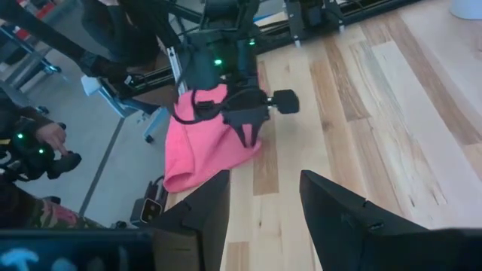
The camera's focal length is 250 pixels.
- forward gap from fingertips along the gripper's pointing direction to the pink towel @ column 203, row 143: 396 millimetres
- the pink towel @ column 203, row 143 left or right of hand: left
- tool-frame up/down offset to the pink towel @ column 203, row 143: 143 millimetres down
